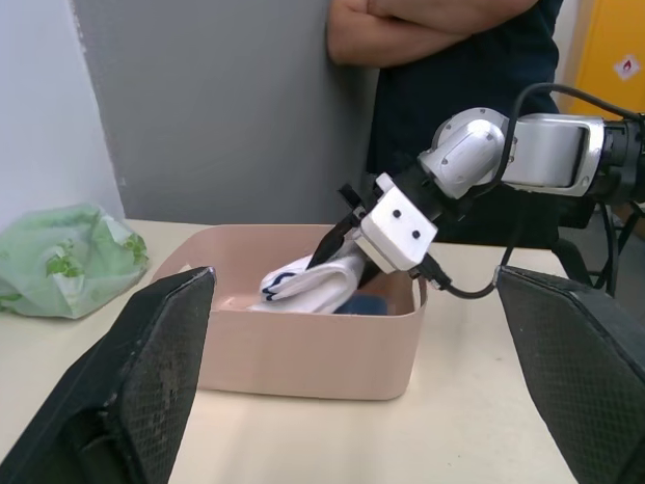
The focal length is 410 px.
Of the surface at (314, 106) and the surface at (582, 394), is the latter farther from the camera? Return a boolean. -> False
Could you work out the distance between the surface at (98, 289) and the surface at (430, 458)? I need it in inches. Number only. -> 17.3
Please tell me the depth of the surface at (396, 223) as seen from the camera. I need it in inches. Number only. -> 11.1
